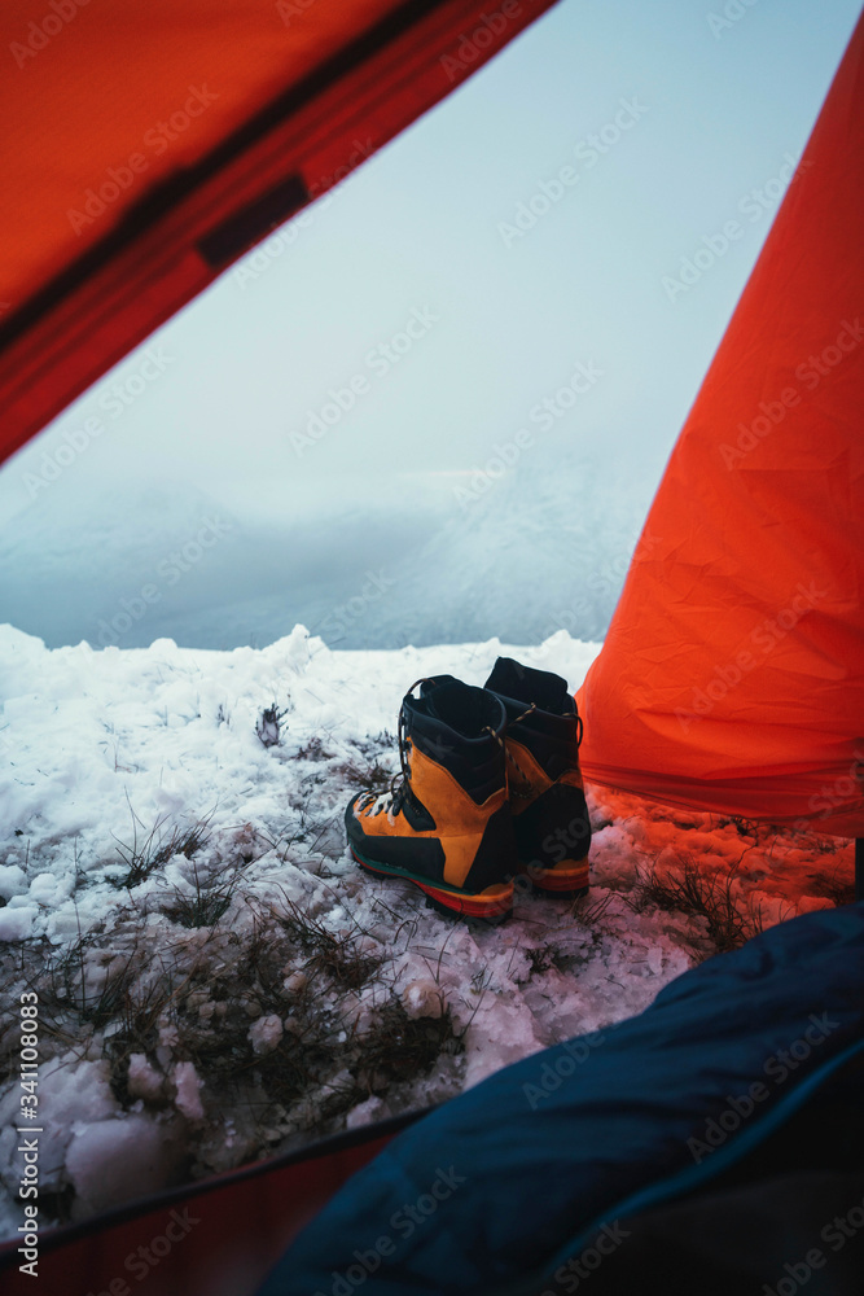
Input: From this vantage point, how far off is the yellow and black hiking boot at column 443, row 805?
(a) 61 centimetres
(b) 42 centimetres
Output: a
